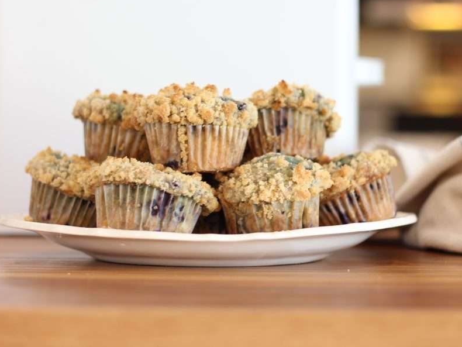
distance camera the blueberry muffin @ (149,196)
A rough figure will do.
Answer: 61 cm
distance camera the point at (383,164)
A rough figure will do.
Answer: 67 cm
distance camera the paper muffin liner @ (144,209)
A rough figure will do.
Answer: 61 cm
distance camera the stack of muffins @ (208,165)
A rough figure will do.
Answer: 64 cm
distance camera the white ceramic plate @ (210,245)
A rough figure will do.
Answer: 60 cm
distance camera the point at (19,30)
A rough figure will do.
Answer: 81 cm
